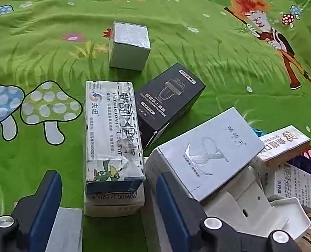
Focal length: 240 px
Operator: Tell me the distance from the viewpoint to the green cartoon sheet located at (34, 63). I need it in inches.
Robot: Around 9.1 inches.
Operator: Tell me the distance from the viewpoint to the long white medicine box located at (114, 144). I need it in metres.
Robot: The camera is 0.140 metres from the long white medicine box located at (114, 144).
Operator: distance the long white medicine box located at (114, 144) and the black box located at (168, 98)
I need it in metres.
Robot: Straight line: 0.086 metres.
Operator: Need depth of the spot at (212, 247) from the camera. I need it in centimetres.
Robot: Looks like 7.4 centimetres.
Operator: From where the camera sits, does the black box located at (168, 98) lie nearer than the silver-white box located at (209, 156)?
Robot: no
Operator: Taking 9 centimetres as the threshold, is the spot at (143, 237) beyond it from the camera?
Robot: yes
